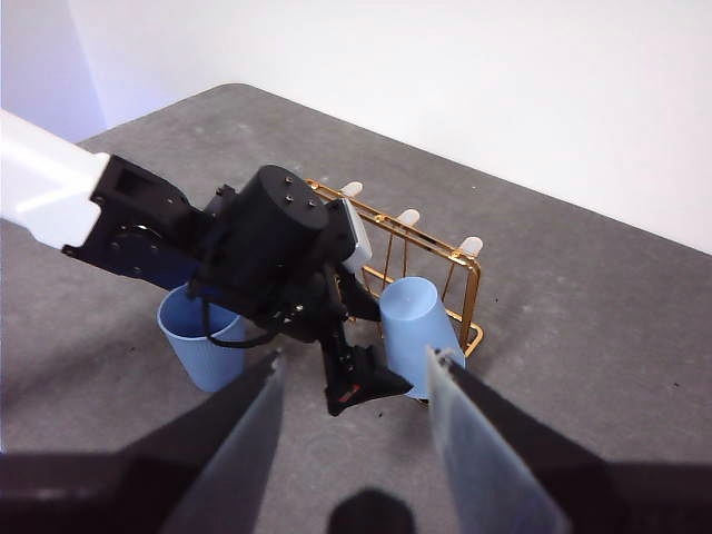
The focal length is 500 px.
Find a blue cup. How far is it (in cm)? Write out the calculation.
Location: (414, 316)
Opposite edges: (385, 350), (450, 323)
Apparent size = sqrt((450 - 385)**2 + (350 - 323)**2) = 70 px
Real size ~ 5.6 cm
Distance from the camera = focal length * real size / apparent size = 500 * 5.6 / 70 = 40.0 cm
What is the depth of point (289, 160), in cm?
90.2
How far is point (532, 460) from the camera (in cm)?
8.0
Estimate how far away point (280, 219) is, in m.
0.311
